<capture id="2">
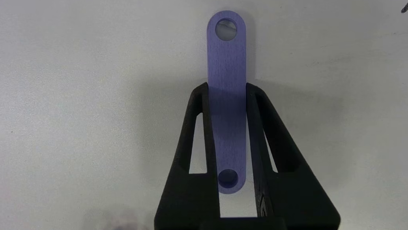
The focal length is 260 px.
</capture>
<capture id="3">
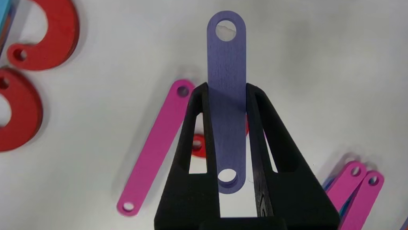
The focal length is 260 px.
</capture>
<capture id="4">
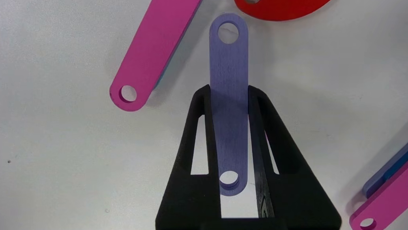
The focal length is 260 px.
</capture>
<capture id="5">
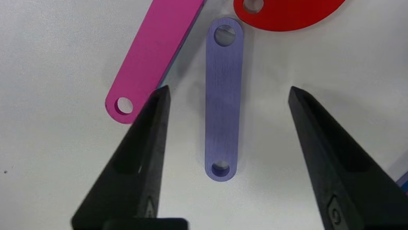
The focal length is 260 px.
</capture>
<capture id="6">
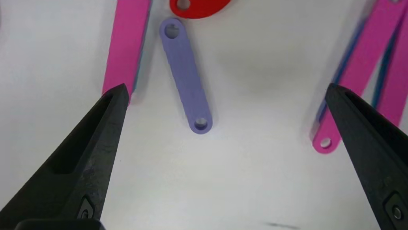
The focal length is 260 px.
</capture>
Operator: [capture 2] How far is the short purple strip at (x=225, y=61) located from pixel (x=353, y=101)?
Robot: 0.067 m
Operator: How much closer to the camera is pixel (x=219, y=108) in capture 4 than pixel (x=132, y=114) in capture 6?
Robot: 0.079 m
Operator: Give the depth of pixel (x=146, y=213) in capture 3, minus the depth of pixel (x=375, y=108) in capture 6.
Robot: 0.049 m
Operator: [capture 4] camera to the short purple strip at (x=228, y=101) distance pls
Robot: 0.119 m
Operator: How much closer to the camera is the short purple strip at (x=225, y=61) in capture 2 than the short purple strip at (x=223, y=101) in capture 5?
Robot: 0.021 m
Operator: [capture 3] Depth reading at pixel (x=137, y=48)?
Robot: 0.202 m
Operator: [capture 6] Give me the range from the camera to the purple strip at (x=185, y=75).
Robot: 0.184 m
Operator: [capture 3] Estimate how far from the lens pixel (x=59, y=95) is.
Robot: 0.211 m
